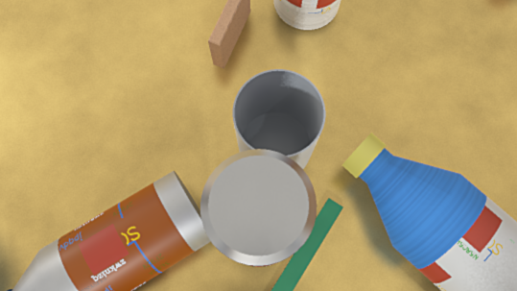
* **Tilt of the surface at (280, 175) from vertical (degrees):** 90
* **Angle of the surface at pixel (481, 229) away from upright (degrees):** 84
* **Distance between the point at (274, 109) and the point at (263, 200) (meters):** 0.151
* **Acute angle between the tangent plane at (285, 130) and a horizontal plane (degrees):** 0
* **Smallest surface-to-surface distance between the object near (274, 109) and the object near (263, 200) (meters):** 0.008
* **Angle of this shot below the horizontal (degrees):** 76
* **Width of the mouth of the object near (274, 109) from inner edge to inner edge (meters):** 0.053
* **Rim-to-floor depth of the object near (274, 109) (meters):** 0.078
